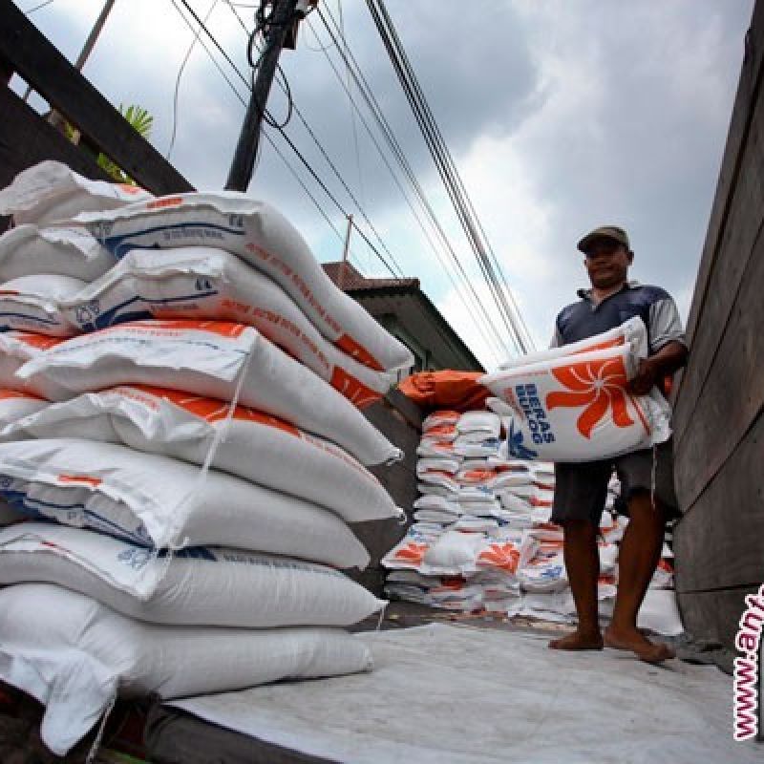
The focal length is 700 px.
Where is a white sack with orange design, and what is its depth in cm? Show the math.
Location: (228, 443)
Endpoints: (22, 419), (397, 509)
Size in pixels = sqrt((397 - 22)^2 + (509 - 419)^2) = 386 px
True size ≈ 75.0 cm
Distance from the camera = focal length * true size / size in pixels = 700 * 75.0 / 386 = 136.0 cm
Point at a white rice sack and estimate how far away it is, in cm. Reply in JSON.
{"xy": [172, 578], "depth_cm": 115.9}
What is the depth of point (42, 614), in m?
1.134
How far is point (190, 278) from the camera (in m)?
1.404
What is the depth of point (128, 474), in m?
1.248
